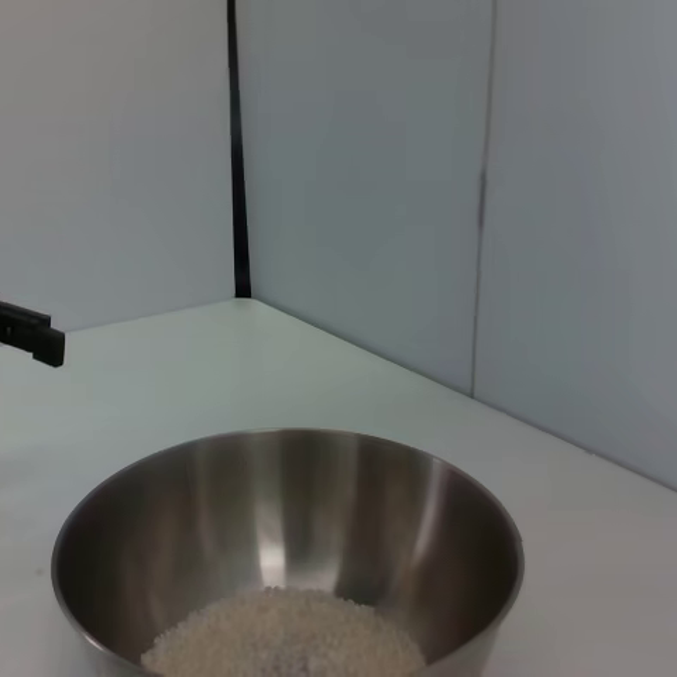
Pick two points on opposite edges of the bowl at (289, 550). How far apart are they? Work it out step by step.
Physical size ≈ 21.7 cm
Edges: (52, 552), (522, 552)
Apparent size = 522 - 52 = 470 px
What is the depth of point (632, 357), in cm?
61.0
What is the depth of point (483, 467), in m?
0.648
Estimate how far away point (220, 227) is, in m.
1.075
